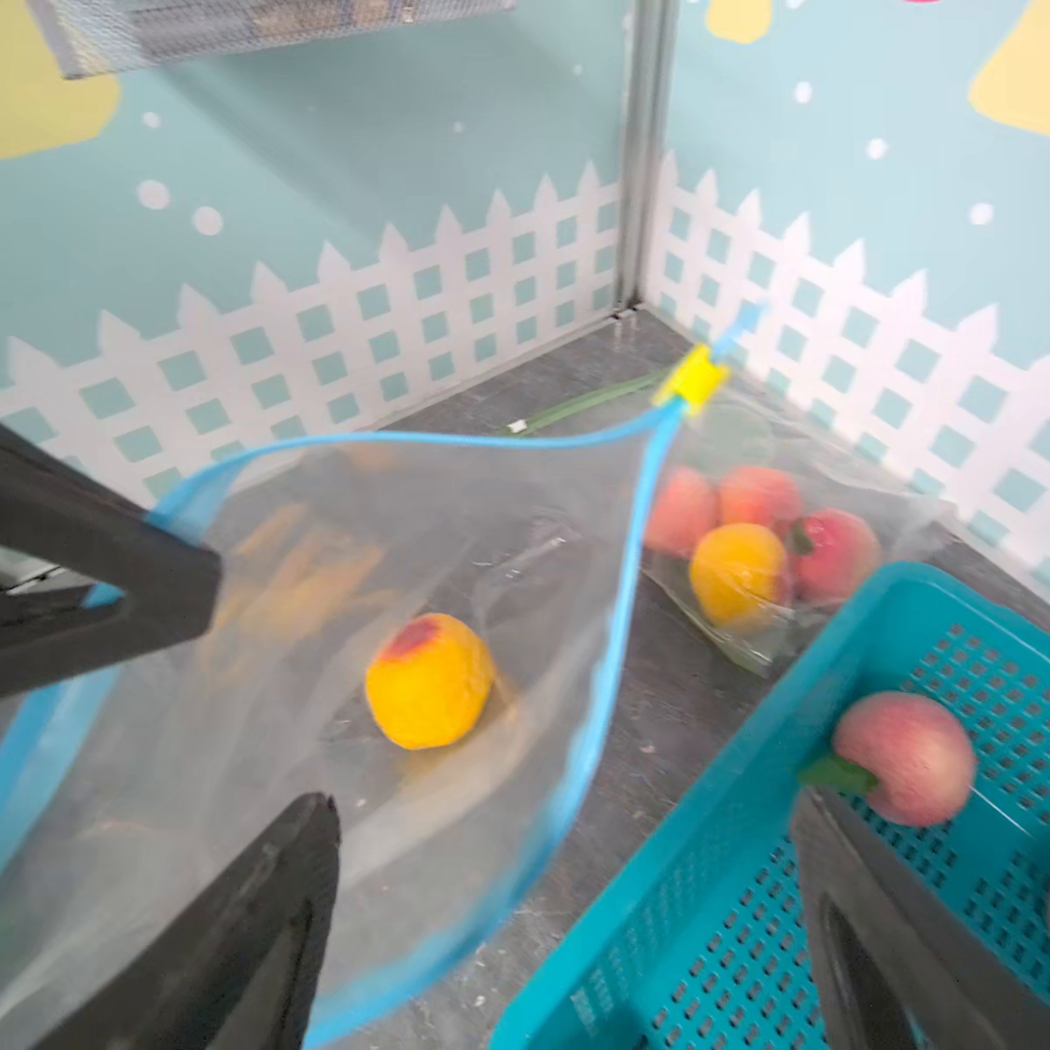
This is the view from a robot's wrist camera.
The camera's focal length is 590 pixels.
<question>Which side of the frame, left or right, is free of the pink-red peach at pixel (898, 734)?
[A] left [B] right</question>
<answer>[A]</answer>
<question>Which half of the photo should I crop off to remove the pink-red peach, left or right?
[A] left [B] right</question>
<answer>[B]</answer>
